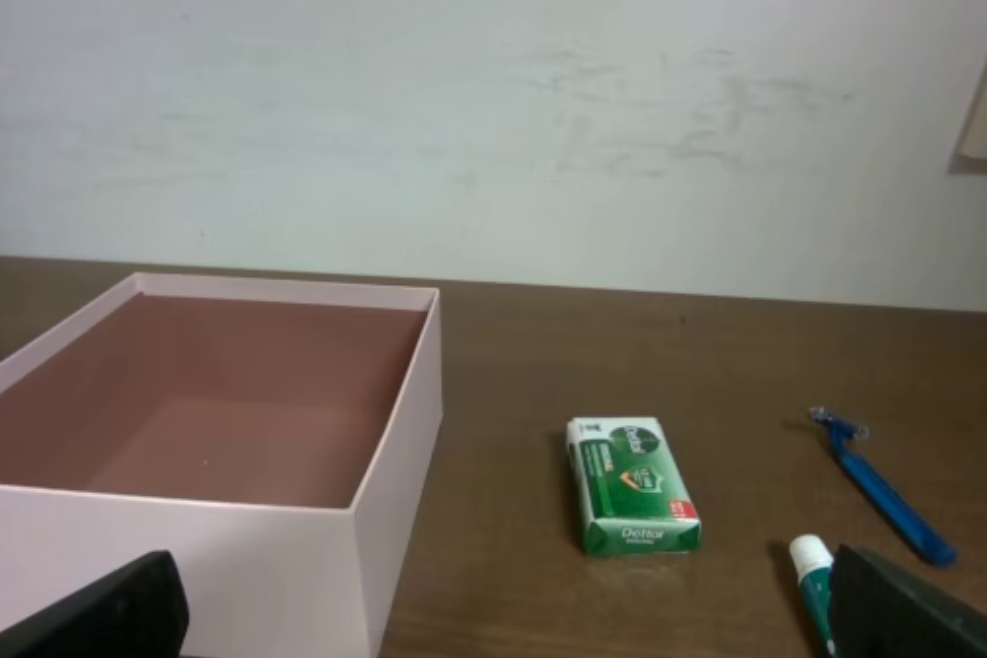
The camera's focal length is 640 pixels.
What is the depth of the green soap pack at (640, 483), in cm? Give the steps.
Real size ≈ 5.5 cm
Edge pixels: (578, 488), (682, 481)
Size in the image = √((682 - 578)² + (488 - 481)²) = 104 px
Depth = focal length × real size / size in the image = 640 × 5.5 / 104 = 33.8 cm
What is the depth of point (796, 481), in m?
0.379
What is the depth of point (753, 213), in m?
0.577
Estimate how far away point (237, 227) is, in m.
0.634
